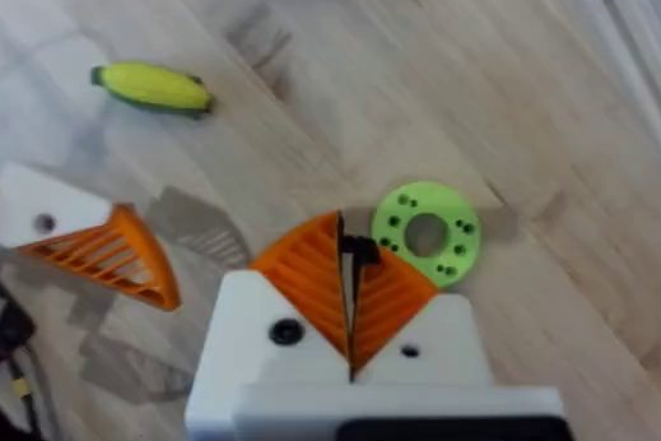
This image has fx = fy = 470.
Input: Give the true size of the yellow vegetable along its longest axis. Reply in plain English.
Output: Based on the photo, the length of the yellow vegetable is estimated at 96 millimeters.
Input: Judging by the image, how wide do you think the yellow vegetable is? Reply in plain English.
Output: The yellow vegetable measures 36 millimeters across.
